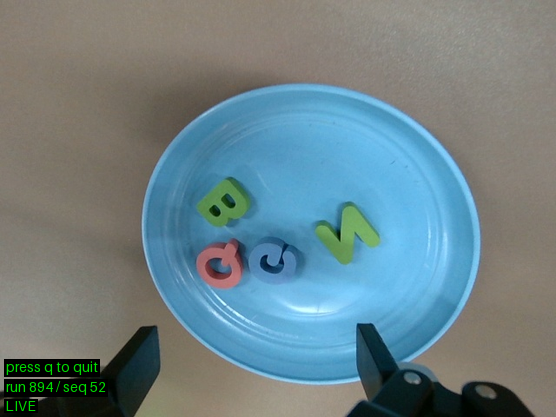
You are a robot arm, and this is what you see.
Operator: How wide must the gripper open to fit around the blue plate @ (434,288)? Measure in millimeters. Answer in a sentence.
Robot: Width-wise, the blue plate @ (434,288) comes in at 193 mm.
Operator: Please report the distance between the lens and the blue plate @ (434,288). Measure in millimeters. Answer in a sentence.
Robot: Relative to the camera, the blue plate @ (434,288) sits at a depth of 204 mm.
